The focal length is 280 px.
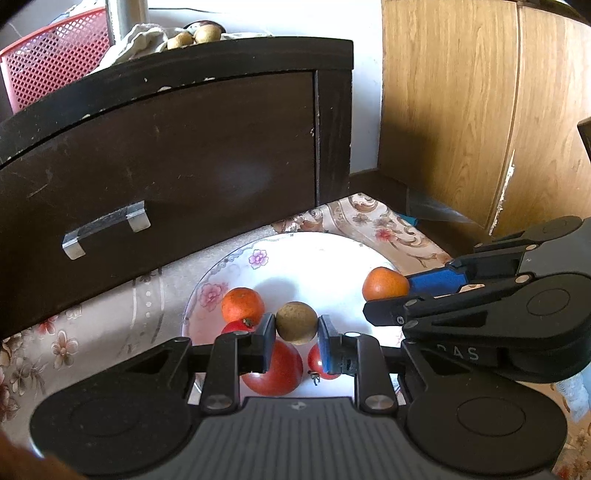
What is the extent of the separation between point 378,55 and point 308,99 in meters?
0.649

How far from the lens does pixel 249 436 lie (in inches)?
1.91

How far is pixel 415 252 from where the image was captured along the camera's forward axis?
11.25 inches

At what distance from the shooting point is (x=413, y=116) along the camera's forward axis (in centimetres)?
65.2

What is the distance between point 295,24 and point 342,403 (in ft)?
2.465

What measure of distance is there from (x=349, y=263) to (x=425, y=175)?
0.608 meters

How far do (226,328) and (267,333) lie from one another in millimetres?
81

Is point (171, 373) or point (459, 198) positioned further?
point (459, 198)

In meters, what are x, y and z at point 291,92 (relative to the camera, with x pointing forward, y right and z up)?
(0.230, -0.005, 0.157)

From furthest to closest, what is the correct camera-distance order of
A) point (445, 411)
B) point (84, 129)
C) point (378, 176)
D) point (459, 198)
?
point (378, 176) > point (459, 198) > point (84, 129) > point (445, 411)

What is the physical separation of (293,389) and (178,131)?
22.3 cm

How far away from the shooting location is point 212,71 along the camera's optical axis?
18.3cm

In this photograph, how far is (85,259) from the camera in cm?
21.2

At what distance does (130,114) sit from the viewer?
17.1 centimetres

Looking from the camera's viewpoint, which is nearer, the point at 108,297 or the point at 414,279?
the point at 414,279

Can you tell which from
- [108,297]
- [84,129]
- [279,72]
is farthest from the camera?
[108,297]

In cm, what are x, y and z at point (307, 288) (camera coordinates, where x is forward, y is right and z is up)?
(25.2, 1.0, -3.0)

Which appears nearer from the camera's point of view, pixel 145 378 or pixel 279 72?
pixel 145 378

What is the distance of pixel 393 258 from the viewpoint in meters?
0.280

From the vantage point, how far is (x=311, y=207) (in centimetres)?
32.4

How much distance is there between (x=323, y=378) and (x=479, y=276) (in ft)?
0.424

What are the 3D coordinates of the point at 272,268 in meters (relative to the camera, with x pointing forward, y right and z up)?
(0.262, -0.023, -0.012)

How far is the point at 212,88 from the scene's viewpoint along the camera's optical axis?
0.194 meters
